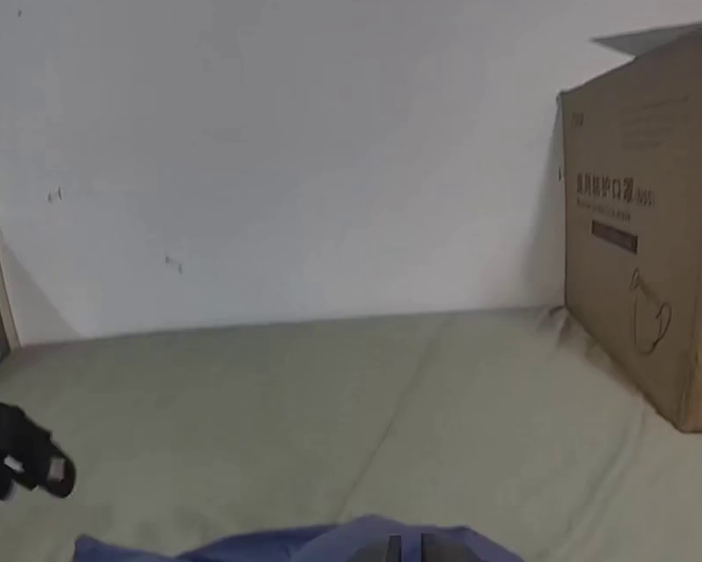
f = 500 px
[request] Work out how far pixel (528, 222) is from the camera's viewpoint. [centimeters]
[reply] About 107.2 cm from the camera.
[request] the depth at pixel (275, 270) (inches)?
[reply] Close to 45.6 in.
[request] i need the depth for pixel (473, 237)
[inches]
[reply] Roughly 43.1 in from the viewpoint.
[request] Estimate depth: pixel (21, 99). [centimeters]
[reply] It's 113.1 cm away.
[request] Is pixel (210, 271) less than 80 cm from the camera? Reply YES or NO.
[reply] NO
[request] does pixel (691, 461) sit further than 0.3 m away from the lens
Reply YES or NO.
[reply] YES
